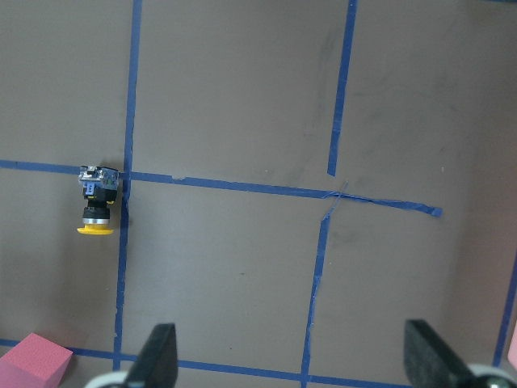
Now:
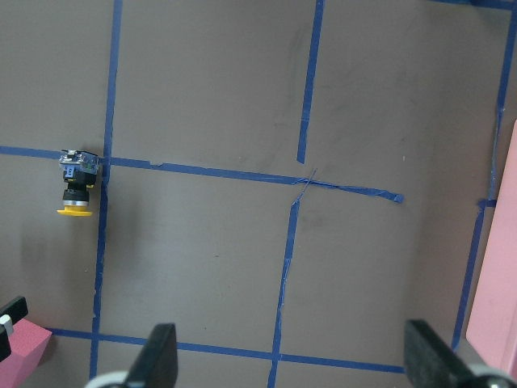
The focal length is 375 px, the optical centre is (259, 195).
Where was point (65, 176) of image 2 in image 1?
[85, 193]
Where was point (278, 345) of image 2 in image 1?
[307, 366]
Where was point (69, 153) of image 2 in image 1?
[89, 170]
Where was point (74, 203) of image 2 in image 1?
[95, 221]
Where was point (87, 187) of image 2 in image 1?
[107, 203]
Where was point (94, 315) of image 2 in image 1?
[115, 334]
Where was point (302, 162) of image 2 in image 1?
[333, 174]
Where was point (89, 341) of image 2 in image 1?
[110, 361]
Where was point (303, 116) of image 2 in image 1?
[334, 126]
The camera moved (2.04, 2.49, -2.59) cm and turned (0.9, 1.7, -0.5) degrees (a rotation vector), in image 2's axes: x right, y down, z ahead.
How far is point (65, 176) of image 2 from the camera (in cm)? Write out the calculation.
Match in image 1: (85, 193)
Lens distortion: small
Without the rotation = (85, 193) rotated by (-0.9, -1.7, 0.5) degrees = (71, 197)
Parallax in y = 197 - 176 = 21 px
Pixels from centre = 197 - 195 = 2 px
Depth = (focal length × move down - pixels from centre × move ahead) / parallax = (375 × 2.49 - 2 × (-2.59)) / 21 = (933.75 - (-5.18)) / 21 = 938.93 / 21 = 44.7 cm
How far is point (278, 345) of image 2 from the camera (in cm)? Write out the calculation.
Match in image 1: (307, 366)
Lens distortion: small
Without the rotation = (307, 366) rotated by (-0.9, -1.7, 0.5) degrees = (295, 373)
Parallax in y = 373 - 345 = 28 px
Pixels from centre = 373 - 195 = 178 px
Depth = (focal length × move down - pixels from centre × move ahead) / parallax = (375 × 2.49 - 178 × (-2.59)) / 28 = (933.75 - (-461.02)) / 28 = 1394.77 / 28 = 49.8 cm
